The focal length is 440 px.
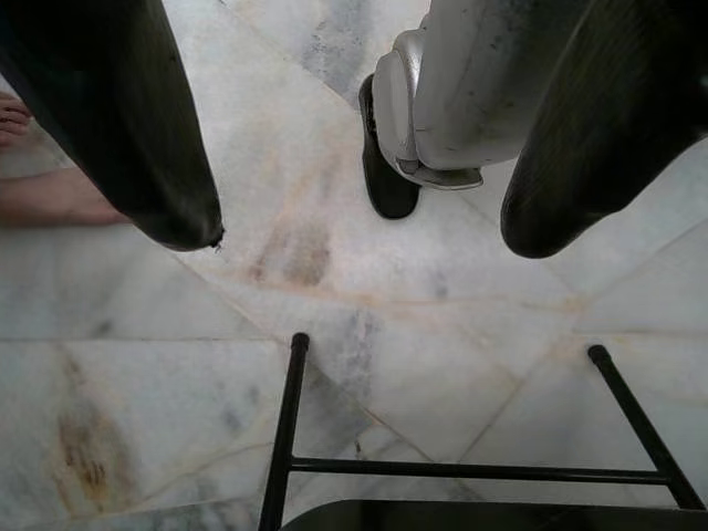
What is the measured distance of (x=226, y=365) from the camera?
59.9cm

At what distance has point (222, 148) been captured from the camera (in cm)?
58.9

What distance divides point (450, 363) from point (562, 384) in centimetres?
15.3

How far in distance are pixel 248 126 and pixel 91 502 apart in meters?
0.564

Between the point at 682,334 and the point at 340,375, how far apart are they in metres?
0.461

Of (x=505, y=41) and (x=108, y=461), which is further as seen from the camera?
(x=108, y=461)

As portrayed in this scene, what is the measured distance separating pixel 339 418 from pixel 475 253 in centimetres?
28.9

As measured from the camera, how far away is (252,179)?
591 millimetres

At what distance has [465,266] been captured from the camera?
23.33 inches

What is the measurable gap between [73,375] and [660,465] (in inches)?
28.41

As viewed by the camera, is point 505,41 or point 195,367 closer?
point 505,41

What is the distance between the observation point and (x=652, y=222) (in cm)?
58.3

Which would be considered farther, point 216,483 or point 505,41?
point 216,483

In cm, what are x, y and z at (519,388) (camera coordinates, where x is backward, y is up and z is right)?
(-59.4, -16.2, 22.4)

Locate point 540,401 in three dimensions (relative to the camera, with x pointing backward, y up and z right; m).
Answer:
(-0.593, -0.178, 0.252)

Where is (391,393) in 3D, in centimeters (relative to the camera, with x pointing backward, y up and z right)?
(-59.8, -16.8, 5.0)

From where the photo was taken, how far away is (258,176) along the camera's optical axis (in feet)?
1.936

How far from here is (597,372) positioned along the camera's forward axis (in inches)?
23.16

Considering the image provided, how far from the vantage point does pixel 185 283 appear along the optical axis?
1.965 feet

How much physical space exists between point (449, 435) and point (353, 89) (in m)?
0.482

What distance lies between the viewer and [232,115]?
0.585 meters
